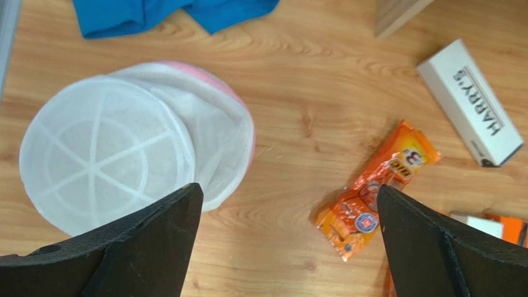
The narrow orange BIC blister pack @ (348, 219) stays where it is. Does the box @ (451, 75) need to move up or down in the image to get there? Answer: down
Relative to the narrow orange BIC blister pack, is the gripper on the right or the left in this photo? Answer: left
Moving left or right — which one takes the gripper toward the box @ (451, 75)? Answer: right
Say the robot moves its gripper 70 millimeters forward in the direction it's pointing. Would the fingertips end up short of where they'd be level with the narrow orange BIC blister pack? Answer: yes
